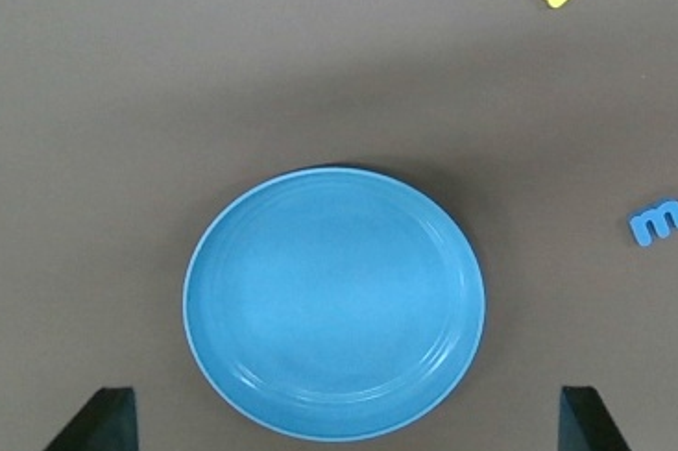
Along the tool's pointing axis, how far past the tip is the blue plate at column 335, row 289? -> Along the tool axis, the blue plate at column 335, row 289 sits beyond the tool tip by 31.8 centimetres.
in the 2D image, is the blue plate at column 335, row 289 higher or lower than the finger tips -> The blue plate at column 335, row 289 is higher in the 2D image.
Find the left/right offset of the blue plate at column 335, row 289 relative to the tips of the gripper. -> I need to move sideways to line up with the blue plate at column 335, row 289, and the move is 3.1 centimetres to the left.
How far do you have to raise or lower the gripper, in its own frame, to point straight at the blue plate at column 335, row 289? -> The up/down move of the end effector in its own frame that lines it up with the blue plate at column 335, row 289 is 7.3 centimetres down.
